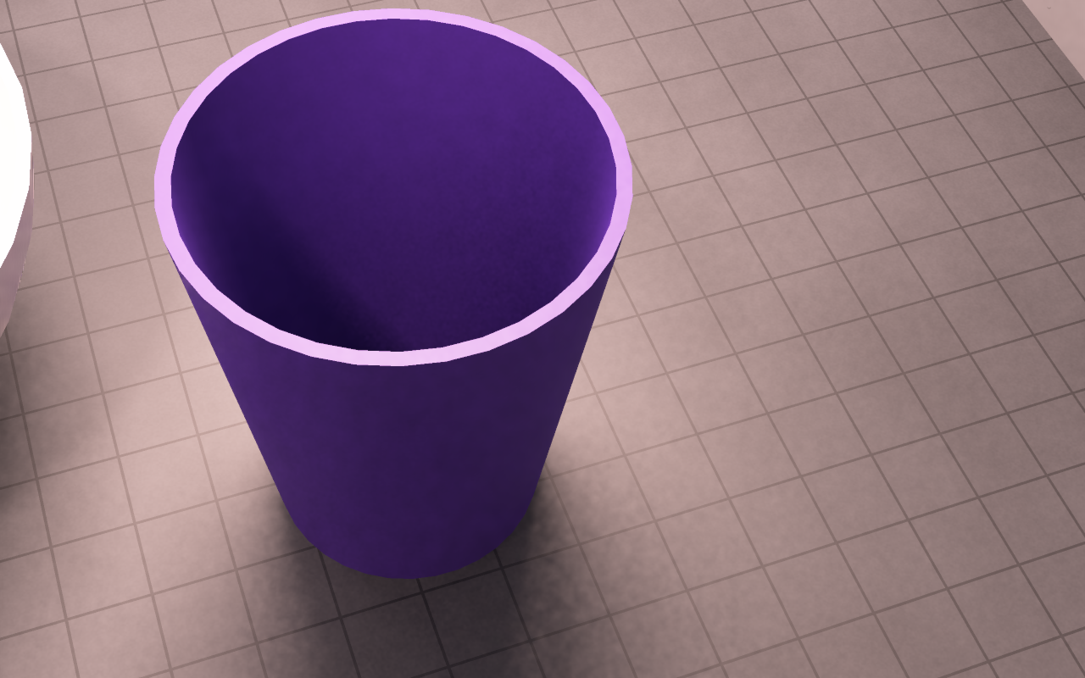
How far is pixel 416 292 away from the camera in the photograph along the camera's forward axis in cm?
37.1

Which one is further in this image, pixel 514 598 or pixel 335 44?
pixel 514 598

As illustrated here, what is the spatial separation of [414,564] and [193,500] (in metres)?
0.057

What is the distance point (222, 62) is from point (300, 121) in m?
0.137

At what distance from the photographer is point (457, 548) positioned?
1.136 ft

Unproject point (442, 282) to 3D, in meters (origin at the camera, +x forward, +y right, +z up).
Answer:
(0.368, -0.024, 0.013)

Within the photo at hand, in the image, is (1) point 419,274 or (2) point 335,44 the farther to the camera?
(1) point 419,274

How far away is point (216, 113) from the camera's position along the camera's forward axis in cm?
30.4

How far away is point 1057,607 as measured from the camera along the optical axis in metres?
0.360

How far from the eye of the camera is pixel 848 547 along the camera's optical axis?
367 mm

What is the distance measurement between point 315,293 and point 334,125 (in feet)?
0.151

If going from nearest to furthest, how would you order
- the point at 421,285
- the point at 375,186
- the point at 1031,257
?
the point at 375,186 < the point at 421,285 < the point at 1031,257

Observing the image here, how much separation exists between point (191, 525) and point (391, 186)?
0.302 ft

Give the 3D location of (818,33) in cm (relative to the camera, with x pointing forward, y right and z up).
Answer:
(46.9, 8.3, 9.2)

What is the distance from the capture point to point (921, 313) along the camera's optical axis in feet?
1.340

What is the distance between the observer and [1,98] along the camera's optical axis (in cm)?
35.5

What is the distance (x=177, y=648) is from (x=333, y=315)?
8.4 centimetres

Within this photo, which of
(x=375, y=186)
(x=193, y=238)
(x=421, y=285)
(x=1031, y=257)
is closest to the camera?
(x=193, y=238)

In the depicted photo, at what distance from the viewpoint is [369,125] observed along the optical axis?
1.094 feet

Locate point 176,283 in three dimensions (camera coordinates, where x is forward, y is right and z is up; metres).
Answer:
(0.403, -0.094, 0.014)

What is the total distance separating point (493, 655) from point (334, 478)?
0.063m

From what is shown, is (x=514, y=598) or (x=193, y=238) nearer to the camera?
(x=193, y=238)

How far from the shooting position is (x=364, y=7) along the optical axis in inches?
18.38
